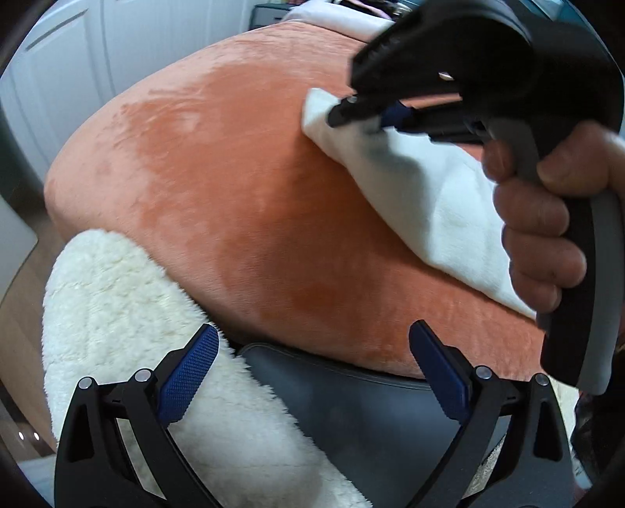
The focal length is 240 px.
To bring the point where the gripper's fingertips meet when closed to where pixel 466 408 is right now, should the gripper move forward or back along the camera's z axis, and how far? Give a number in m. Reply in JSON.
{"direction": "back", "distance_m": 0.077}

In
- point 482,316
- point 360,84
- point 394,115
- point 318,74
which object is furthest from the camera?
point 318,74

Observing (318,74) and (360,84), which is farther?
(318,74)

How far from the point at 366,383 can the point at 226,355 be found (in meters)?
0.115

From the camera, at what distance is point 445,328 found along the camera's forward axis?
20.0 cm

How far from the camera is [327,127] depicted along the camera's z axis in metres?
0.212

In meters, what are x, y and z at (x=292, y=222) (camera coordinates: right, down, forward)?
(-0.017, -0.028, 0.202)

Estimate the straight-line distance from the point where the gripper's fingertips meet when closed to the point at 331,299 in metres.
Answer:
0.056

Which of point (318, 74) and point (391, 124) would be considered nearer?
point (391, 124)

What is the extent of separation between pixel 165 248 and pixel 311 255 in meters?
0.118

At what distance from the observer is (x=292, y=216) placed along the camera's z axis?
20.3cm

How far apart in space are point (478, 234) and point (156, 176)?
1.079ft

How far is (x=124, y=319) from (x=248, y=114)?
25.8 centimetres

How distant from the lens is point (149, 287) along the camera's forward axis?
14.4 centimetres

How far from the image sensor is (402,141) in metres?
0.190

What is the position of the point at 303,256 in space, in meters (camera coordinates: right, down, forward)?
(-0.007, 0.000, 0.192)

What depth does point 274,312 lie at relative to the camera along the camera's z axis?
0.562 ft

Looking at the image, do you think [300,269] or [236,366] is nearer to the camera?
[236,366]

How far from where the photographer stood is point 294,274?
18.4 centimetres

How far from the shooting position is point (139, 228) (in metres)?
0.161

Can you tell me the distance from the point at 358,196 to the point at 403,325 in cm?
13.1

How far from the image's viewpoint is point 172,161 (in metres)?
0.194

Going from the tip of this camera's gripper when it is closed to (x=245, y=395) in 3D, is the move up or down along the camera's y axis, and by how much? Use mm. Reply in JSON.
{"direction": "down", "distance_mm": 59}

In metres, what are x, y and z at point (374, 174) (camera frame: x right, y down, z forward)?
(0.053, -0.070, 0.196)

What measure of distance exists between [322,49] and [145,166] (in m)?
0.560

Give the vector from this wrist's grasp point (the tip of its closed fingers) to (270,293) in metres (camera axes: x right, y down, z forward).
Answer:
(-0.031, -0.007, 0.044)

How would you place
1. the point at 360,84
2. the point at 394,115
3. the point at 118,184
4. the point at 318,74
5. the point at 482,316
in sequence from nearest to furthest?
the point at 360,84 → the point at 394,115 → the point at 118,184 → the point at 482,316 → the point at 318,74
